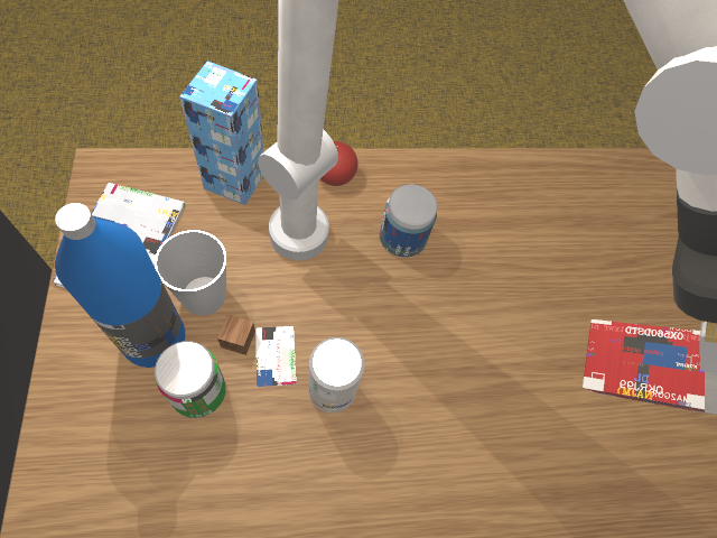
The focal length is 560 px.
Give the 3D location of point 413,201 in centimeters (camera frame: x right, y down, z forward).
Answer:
(8.1, -9.9, 80.9)

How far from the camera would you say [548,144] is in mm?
1932

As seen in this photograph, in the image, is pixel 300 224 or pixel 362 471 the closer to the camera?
pixel 362 471

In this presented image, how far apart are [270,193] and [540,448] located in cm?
55.9

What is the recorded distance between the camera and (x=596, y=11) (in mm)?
2290

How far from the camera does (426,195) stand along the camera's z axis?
81.5 cm

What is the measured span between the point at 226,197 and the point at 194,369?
0.333 m

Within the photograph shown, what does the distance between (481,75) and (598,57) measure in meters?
0.503

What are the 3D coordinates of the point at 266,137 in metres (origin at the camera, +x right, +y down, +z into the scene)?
(-0.305, -0.434, 1.832)

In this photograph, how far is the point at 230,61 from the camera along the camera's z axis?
197.5 cm

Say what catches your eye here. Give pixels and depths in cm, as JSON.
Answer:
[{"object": "box", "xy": [225, 130], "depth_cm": 74.3}, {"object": "block", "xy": [236, 334], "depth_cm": 75.4}, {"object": "can", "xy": [334, 373], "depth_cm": 65.4}, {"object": "jar", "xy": [191, 379], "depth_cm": 65.2}]

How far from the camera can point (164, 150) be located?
929mm

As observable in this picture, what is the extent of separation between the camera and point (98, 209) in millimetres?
854

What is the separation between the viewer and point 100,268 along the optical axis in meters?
0.539

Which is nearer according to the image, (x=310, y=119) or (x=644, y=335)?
(x=644, y=335)

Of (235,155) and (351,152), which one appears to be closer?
(235,155)

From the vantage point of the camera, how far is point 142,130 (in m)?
1.799

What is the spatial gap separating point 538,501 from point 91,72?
190.3cm
